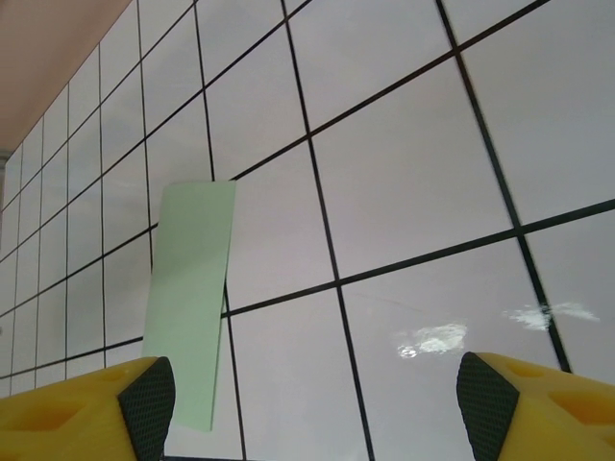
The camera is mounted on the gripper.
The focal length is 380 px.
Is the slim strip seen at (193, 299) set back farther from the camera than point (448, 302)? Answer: yes
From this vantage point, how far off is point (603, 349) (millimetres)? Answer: 146 mm
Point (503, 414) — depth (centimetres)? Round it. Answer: 7 cm
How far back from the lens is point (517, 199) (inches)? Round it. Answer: 7 in
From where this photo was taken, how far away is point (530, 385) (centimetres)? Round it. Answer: 7 cm
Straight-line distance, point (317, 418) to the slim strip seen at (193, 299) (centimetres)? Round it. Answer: 14 cm
